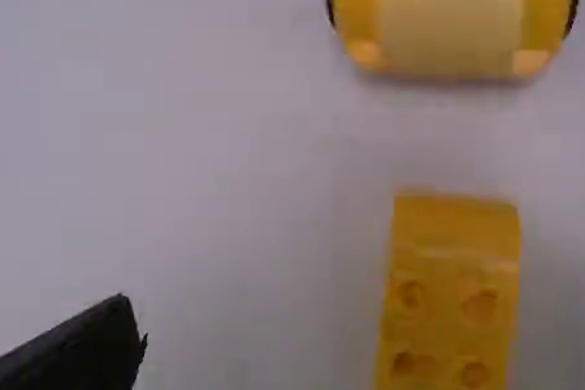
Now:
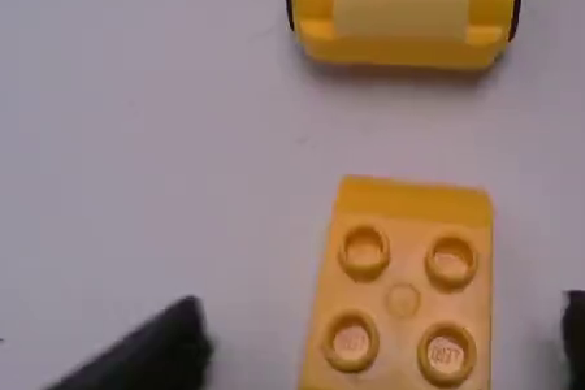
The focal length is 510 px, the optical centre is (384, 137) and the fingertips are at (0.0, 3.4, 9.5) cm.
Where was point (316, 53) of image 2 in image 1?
[359, 62]
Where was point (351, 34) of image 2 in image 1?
[397, 61]
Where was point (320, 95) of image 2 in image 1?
[364, 92]
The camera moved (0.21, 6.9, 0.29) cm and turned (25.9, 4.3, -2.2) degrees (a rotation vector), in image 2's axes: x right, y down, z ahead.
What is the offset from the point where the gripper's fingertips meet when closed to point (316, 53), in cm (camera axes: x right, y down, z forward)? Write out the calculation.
Same point in image 1: (359, 62)
Lens distortion: small
Without the rotation = (359, 62) rotated by (-25.9, -4.3, 2.2) degrees = (316, 297)
Disparity in y = 297 - 53 = 244 px
Pixels from centre = 297 - 137 = 160 px
Depth = (focal length * move down - pixels from centre * move ahead) / disparity = (510 * 6.9 - 160 * 0.29) / 244 = (3519 - 46.4) / 244 = 3472.6 / 244 = 14.2 cm
Right of the camera = (x - centre x) * depth / focal length = (316 - 384) * 14.2 / 510 = -1.9 cm
Down from the camera = (y - centre y) * depth / focal length = (53 - 137) * 14.2 / 510 = -2.3 cm
From the fingertips = (right, down, depth) - fingertips = (-1.9, -2.3, 14.2) - (0.0, 3.4, 9.5) = (-1.9, -5.7, 4.7) cm
Between the fingers? no
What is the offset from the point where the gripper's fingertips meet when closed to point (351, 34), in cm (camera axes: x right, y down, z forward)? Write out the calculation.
Same point in image 1: (397, 61)
Lens distortion: small
Without the rotation = (397, 61) rotated by (-25.9, -4.3, 2.2) degrees = (356, 297)
Disparity in y = 297 - 34 = 263 px
Pixels from centre = 297 - 137 = 160 px
Depth = (focal length * move down - pixels from centre * move ahead) / disparity = (510 * 6.9 - 160 * 0.29) / 263 = (3519 - 46.4) / 263 = 3472.6 / 263 = 13.2 cm
Right of the camera = (x - centre x) * depth / focal length = (351 - 384) * 13.2 / 510 = -0.9 cm
Down from the camera = (y - centre y) * depth / focal length = (34 - 137) * 13.2 / 510 = -2.7 cm
From the fingertips = (right, down, depth) - fingertips = (-0.9, -2.7, 13.2) - (0.0, 3.4, 9.5) = (-0.9, -6.1, 3.7) cm
Between the fingers? no
